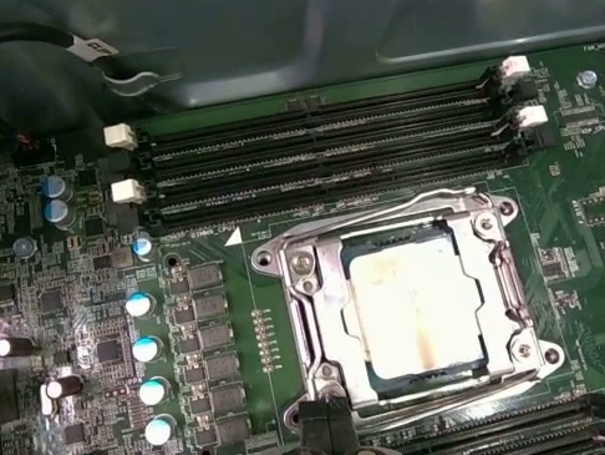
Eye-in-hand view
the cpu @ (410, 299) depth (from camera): 17 cm
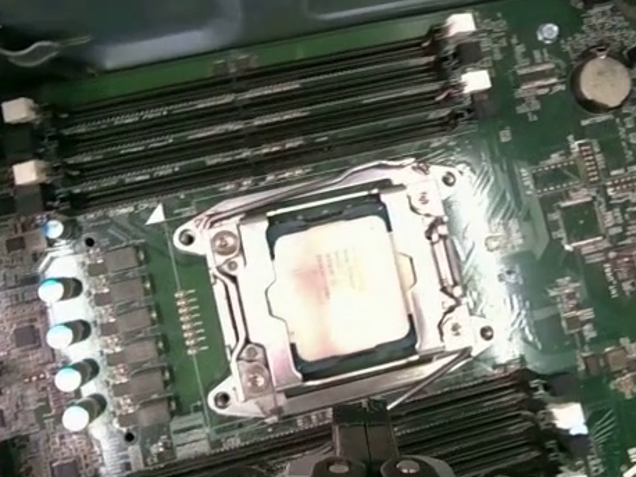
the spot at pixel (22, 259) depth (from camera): 19 cm
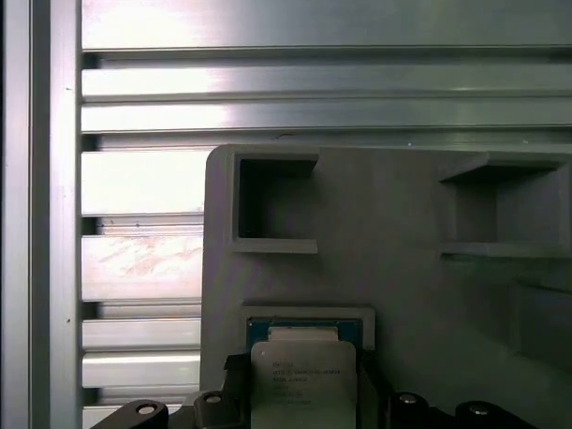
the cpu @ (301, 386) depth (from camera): 15 cm
